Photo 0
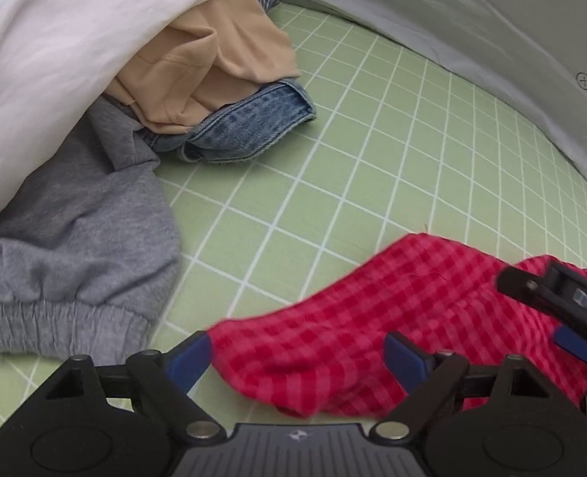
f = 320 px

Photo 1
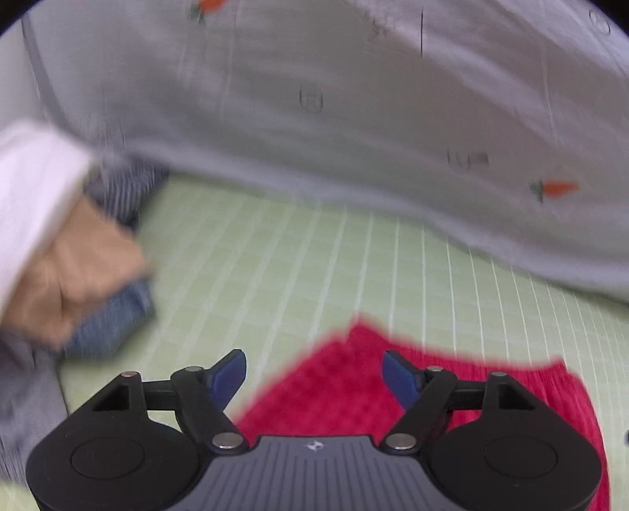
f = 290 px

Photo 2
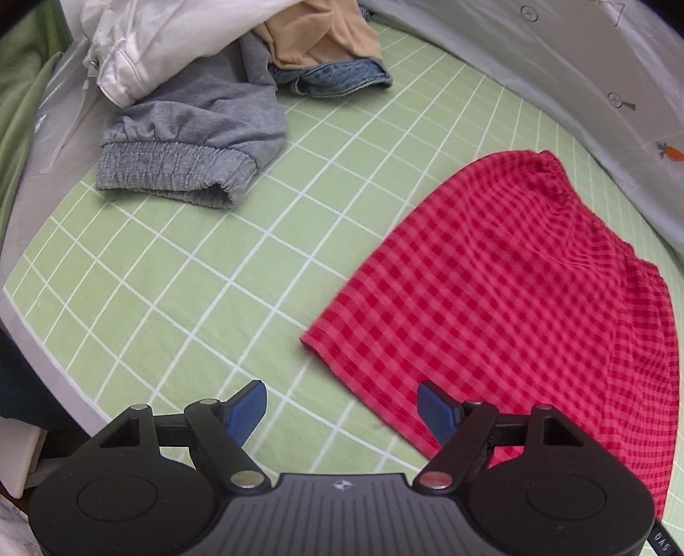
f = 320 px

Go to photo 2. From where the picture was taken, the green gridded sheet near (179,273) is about 22.3 cm away.
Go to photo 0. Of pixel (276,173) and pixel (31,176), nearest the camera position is pixel (31,176).
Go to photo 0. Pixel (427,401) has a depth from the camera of 6.7 cm.
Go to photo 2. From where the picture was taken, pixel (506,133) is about 34.7 cm away.
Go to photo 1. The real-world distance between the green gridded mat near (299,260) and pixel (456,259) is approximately 21.3 cm.
